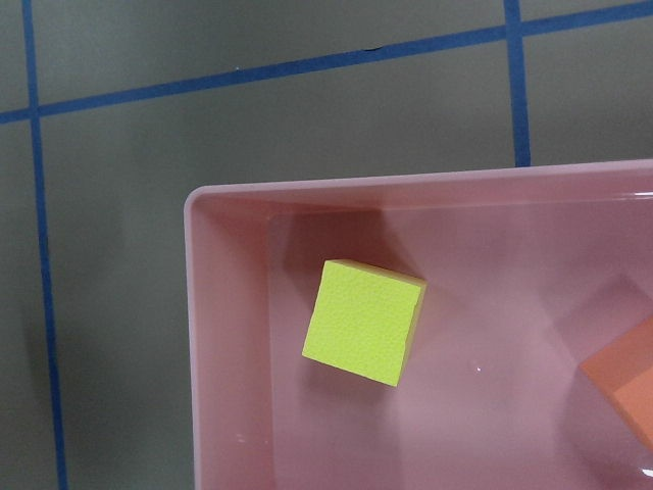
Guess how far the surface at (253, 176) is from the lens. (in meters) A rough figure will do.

0.37 meters

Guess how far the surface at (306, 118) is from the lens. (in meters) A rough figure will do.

0.36 meters

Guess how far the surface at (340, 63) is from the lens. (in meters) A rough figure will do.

0.35 meters

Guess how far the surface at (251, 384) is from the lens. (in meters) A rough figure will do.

0.34 meters

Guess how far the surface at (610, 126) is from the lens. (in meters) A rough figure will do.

0.31 meters

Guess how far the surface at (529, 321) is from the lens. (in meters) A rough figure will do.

0.32 meters

